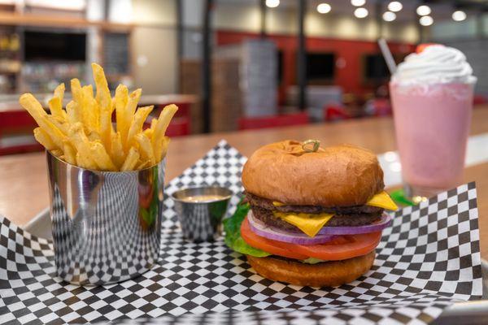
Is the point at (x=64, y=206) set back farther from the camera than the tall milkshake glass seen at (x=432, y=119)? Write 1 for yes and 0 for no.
0

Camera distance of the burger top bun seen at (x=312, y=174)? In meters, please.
approximately 0.552 m

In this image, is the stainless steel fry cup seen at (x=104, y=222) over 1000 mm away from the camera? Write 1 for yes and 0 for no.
0

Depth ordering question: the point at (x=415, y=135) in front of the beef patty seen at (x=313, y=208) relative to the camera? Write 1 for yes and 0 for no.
0

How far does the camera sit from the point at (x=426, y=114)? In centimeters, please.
approximately 69.9 cm

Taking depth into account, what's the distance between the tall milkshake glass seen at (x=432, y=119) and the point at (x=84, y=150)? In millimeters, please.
approximately 356 mm

